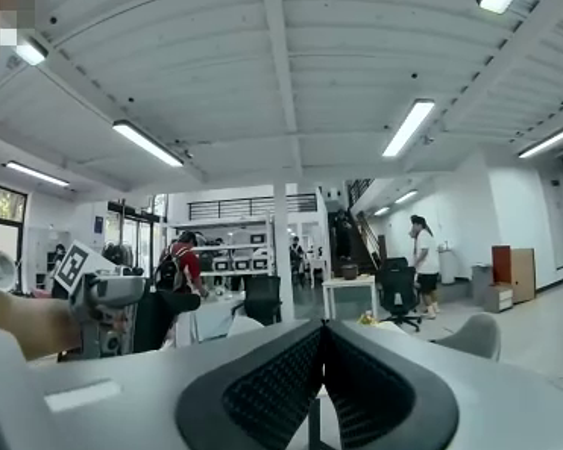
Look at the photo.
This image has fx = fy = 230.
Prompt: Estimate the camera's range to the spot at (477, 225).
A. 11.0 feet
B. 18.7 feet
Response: A. 11.0 feet

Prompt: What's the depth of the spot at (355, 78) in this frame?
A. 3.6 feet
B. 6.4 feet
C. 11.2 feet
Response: B. 6.4 feet

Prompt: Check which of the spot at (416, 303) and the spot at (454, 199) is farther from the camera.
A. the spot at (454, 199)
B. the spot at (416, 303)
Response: A. the spot at (454, 199)

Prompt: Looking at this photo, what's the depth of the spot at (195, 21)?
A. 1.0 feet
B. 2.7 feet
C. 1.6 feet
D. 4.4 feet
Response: D. 4.4 feet

